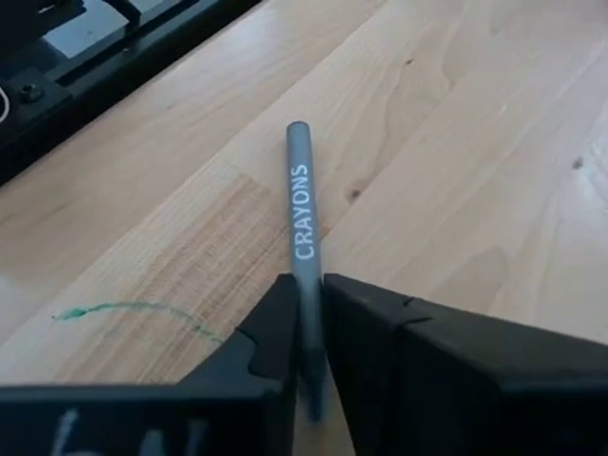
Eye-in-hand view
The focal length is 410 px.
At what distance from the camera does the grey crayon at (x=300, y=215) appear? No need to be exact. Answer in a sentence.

The distance from the camera to the grey crayon at (x=300, y=215) is 12 cm.

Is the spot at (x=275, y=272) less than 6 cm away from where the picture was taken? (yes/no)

no

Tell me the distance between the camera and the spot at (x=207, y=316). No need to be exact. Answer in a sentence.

The picture puts the spot at (x=207, y=316) at a depth of 11 cm.

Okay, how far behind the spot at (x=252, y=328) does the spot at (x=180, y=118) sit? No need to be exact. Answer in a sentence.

The spot at (x=180, y=118) is more remote from the camera than the spot at (x=252, y=328) by 7 cm.

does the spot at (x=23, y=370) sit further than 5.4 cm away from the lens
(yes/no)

yes

